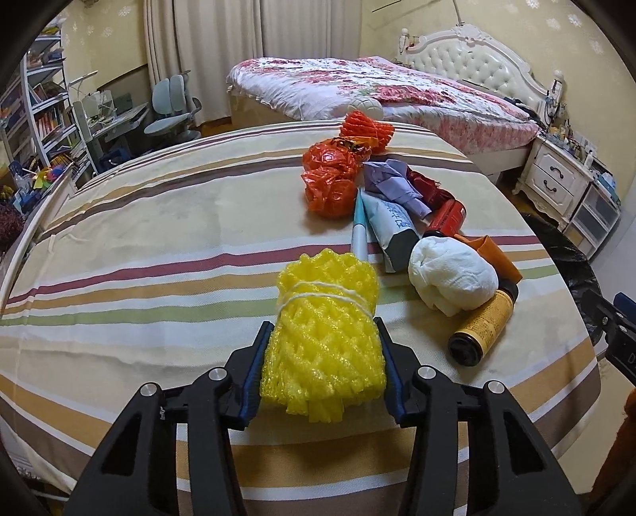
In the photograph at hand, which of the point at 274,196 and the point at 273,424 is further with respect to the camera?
the point at 274,196

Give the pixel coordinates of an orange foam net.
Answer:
(364, 129)

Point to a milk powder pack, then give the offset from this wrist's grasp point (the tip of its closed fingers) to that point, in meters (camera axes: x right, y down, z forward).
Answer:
[391, 230], offset (0.043, -0.057, 0.013)

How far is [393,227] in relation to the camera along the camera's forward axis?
0.14 metres

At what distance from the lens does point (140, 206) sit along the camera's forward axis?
0.737 feet

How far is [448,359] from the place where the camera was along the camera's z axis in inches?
4.73

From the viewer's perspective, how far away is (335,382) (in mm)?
72

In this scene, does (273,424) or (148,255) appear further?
(148,255)

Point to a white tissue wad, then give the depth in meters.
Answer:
(453, 278), 0.113 meters

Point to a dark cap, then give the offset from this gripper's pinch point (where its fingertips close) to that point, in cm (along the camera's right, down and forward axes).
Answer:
(466, 349), offset (7.9, 1.0, -2.1)

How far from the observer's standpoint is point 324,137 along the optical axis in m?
0.32

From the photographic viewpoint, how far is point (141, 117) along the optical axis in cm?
133.2

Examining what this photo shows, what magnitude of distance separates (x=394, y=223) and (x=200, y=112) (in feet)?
9.45

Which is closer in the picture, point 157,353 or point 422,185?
point 157,353

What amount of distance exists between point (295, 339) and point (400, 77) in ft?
5.11

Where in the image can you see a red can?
(447, 218)

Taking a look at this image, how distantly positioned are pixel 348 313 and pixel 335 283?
0.01 meters

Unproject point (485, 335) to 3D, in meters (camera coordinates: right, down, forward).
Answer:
(0.088, 0.037, 0.105)

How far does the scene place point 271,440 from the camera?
0.312ft

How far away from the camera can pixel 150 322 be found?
0.438 feet

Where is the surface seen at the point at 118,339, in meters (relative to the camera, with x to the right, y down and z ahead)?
(-0.144, 0.051, 0.122)

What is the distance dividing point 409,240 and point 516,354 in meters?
0.11

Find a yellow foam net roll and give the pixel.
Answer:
(324, 337)
